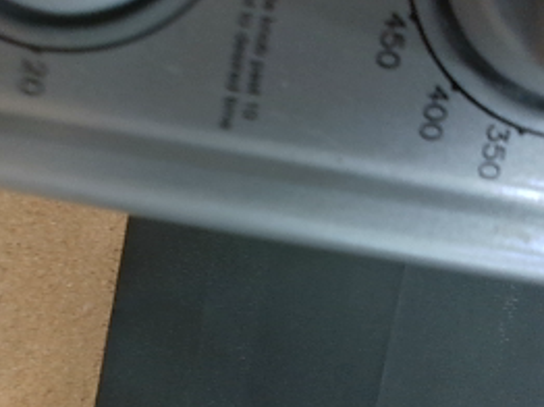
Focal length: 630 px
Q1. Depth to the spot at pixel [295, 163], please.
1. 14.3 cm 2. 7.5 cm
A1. 2. 7.5 cm

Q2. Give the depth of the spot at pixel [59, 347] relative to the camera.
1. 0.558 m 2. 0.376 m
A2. 2. 0.376 m

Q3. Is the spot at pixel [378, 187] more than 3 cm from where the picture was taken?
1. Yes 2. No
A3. 1. Yes

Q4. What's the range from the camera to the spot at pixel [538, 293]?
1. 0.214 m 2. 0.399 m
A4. 2. 0.399 m

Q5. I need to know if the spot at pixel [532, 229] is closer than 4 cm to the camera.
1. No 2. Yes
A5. 1. No

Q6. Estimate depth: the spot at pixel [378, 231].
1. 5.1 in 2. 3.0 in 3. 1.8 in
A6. 2. 3.0 in

